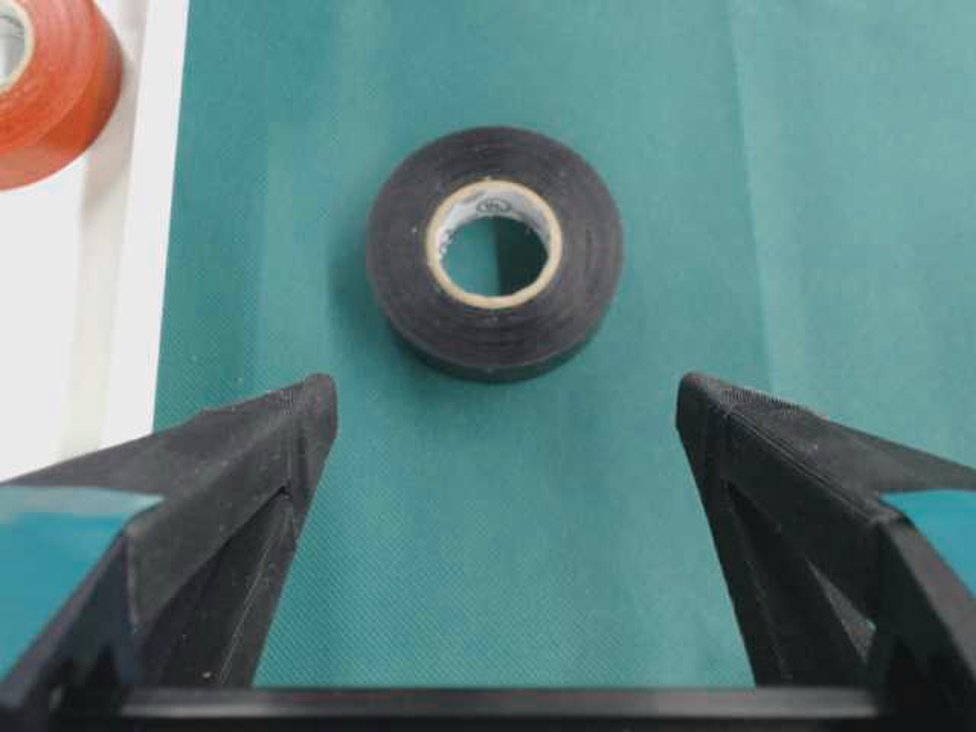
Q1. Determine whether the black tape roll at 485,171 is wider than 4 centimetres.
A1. Yes.

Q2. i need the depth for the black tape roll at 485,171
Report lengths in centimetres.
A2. 26.7 centimetres.

